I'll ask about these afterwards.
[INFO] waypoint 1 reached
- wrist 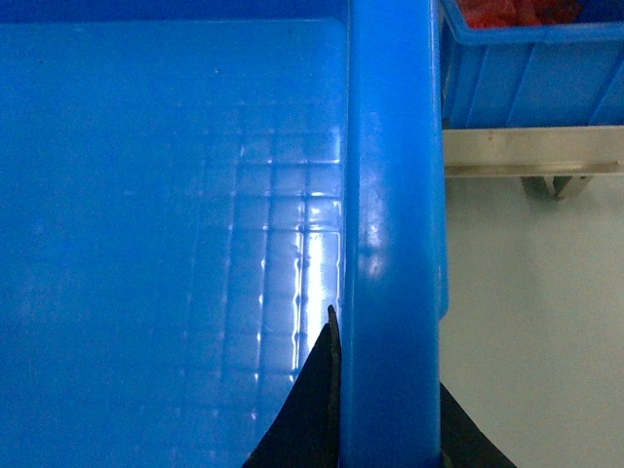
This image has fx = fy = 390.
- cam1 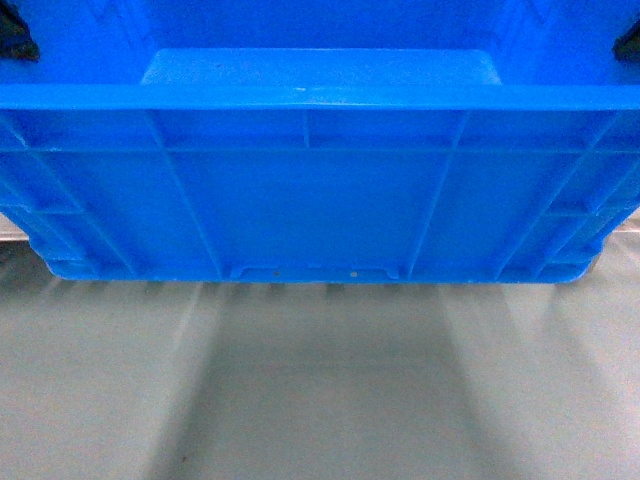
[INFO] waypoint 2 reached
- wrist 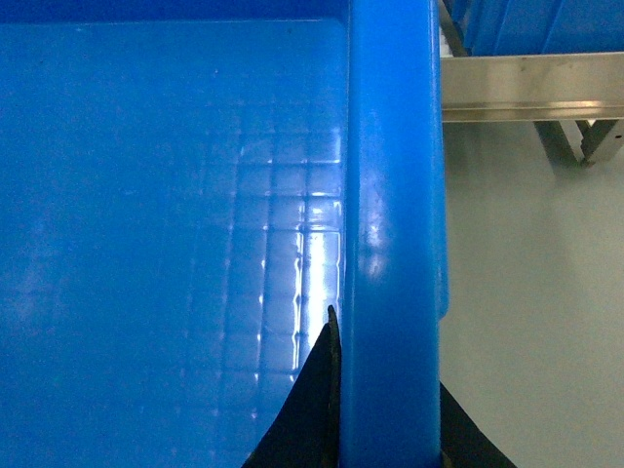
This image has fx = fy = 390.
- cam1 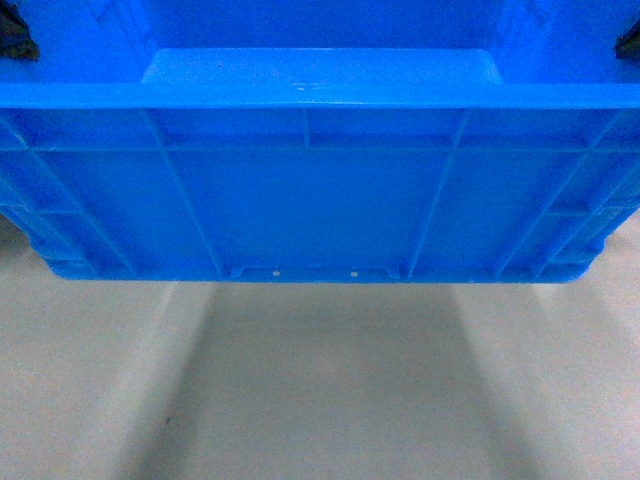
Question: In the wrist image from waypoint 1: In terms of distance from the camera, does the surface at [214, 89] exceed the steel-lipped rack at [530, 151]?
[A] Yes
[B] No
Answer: B

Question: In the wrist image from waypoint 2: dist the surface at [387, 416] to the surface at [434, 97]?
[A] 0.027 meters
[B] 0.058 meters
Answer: B

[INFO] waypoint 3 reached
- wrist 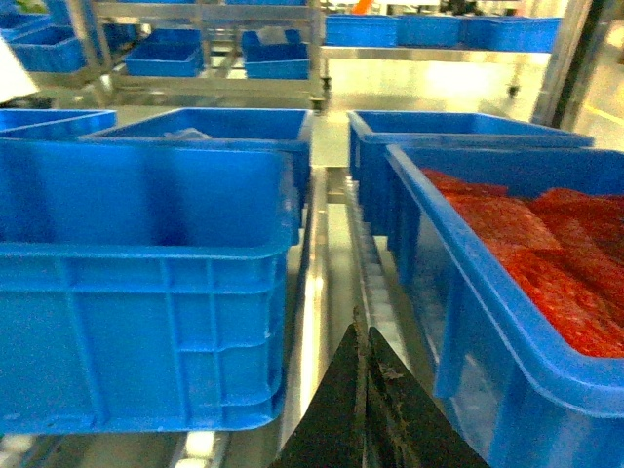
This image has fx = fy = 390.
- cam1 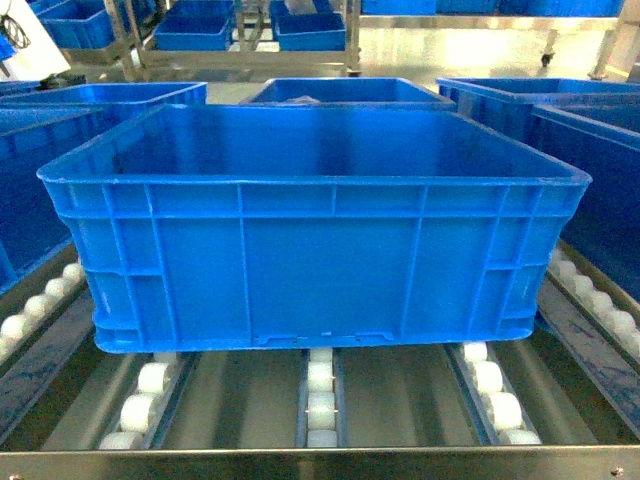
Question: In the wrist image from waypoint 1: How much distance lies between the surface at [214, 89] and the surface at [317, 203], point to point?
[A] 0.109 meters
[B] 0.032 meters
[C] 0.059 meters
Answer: A

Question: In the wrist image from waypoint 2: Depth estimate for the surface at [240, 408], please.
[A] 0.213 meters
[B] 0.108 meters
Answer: A

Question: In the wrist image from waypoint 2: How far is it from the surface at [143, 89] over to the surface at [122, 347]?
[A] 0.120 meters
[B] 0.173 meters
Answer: B

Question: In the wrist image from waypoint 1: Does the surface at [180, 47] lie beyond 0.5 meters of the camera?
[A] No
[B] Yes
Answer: A

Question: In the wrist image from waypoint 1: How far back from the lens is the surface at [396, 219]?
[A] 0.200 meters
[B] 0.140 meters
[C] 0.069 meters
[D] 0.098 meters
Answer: C

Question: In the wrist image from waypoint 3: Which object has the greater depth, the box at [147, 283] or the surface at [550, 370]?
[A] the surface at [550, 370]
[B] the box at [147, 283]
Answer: B

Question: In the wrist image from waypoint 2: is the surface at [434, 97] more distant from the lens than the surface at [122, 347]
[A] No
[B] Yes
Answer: A

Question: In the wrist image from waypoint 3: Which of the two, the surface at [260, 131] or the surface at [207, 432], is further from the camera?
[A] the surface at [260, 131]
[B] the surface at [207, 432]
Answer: A

